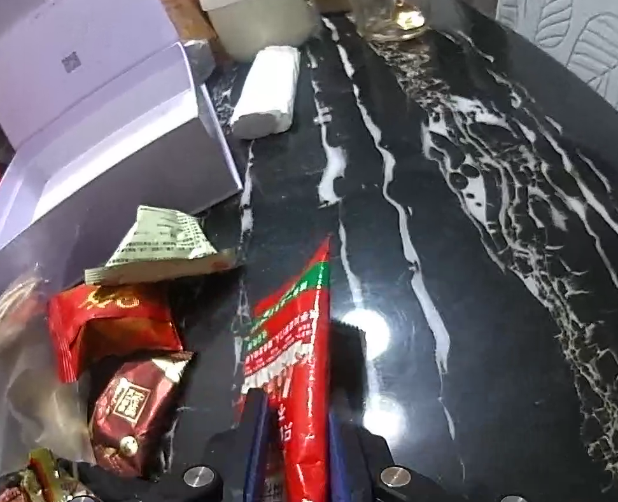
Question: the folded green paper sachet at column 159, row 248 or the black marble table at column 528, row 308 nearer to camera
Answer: black marble table

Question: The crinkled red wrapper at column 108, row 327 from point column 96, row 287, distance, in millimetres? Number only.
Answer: 22

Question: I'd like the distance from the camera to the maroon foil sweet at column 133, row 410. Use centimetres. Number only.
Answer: 14.9

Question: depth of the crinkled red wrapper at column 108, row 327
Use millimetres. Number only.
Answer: 159

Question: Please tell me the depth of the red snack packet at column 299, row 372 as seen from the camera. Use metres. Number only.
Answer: 0.109

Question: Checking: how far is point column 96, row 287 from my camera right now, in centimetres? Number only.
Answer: 16.8

